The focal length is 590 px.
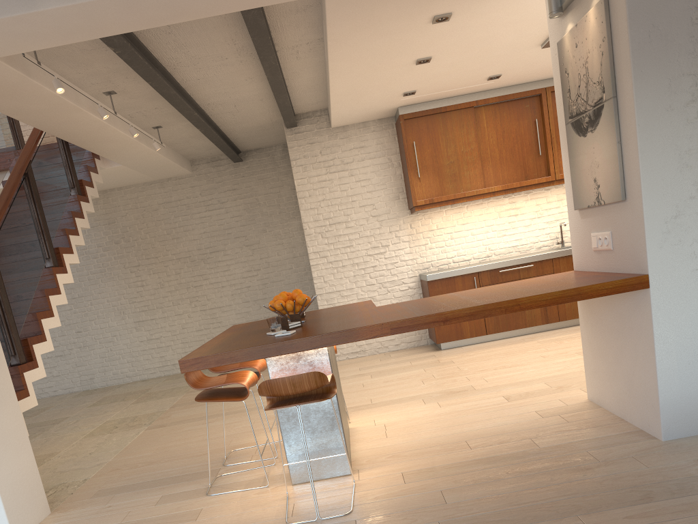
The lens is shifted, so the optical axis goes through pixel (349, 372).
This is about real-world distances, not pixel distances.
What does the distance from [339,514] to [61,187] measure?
16.2 ft

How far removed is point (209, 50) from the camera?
466 cm

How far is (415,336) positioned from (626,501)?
16.7 ft

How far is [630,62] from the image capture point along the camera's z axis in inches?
114

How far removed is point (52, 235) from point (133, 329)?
3.49m

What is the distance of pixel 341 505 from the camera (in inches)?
126

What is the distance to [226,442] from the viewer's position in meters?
4.85

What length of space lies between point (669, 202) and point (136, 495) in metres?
3.60

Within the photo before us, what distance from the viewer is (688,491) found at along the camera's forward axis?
2.66 meters

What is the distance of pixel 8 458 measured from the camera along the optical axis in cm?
357

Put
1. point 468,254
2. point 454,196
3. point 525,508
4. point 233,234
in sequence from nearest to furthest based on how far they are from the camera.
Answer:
point 525,508
point 454,196
point 468,254
point 233,234

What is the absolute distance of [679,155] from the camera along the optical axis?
2.98 m

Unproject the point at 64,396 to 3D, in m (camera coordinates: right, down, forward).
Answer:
(-4.36, 0.35, 9.11)

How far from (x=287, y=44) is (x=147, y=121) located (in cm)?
215

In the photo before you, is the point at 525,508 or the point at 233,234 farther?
the point at 233,234

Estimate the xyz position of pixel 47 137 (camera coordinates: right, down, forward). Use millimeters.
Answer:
(-3036, -2367, 5981)

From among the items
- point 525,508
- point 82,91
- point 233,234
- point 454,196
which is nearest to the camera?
point 525,508

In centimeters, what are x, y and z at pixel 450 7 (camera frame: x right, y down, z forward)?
(70, -251, 409)

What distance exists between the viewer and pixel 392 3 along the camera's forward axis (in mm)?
3842

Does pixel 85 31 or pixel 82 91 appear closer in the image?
pixel 85 31

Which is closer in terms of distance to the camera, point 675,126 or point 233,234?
point 675,126

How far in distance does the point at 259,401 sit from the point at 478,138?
3.90 meters

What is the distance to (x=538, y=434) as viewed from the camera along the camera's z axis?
12.2ft
